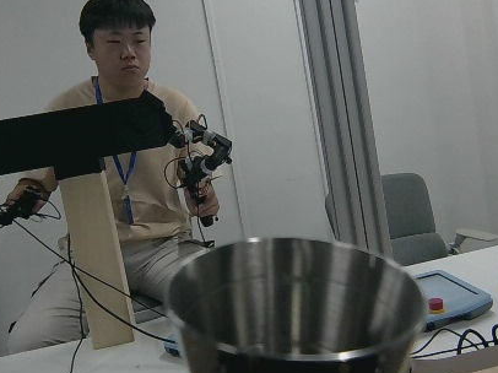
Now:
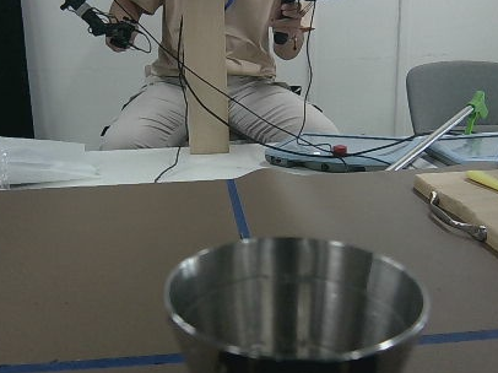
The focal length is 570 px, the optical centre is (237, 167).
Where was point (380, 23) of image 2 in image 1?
[299, 144]
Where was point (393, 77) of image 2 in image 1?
[321, 193]
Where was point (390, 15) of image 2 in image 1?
[307, 135]
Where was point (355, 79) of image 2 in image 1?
[284, 200]
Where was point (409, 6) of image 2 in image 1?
hidden
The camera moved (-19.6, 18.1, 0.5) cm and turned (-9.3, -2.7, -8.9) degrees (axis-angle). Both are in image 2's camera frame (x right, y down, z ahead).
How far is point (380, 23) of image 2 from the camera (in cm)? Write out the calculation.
Same point in image 1: (299, 144)
Lens distortion: small
Corrected for the turn = (299, 144) rotated by (9.3, 2.7, 8.9) degrees = (338, 62)
Disparity in x = 338 − 380 = -42 px
Pixels from centre = 338 − 237 = 101 px
Depth = (focal length × move right − pixels from centre × move ahead) / disparity = (570 × (-19.6) − 101 × 0.5) / (-42) = (-11172 − 50.5) / (-42) = -11222.5 / (-42) = 267.2 cm
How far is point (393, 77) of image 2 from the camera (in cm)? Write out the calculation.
Same point in image 1: (321, 193)
Lens distortion: small
Corrected for the turn = (321, 193) rotated by (9.3, 2.7, 8.9) degrees = (351, 115)
Disparity in x = 351 − 393 = -42 px
Pixels from centre = 351 − 237 = 114 px
Depth = (focal length × move right − pixels from centre × move ahead) / disparity = (570 × (-19.6) − 114 × 0.5) / (-42) = (-11172 − 57) / (-42) = -11229 / (-42) = 267.4 cm
